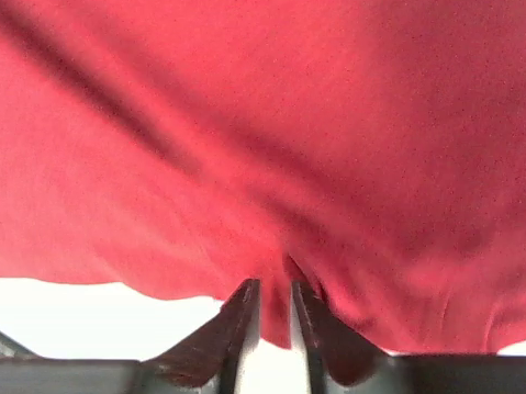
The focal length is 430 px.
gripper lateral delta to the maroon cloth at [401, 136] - right 3.2 centimeters
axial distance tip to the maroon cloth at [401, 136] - 0.8 centimeters
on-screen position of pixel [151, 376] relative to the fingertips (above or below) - below
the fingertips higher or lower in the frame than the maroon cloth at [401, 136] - lower
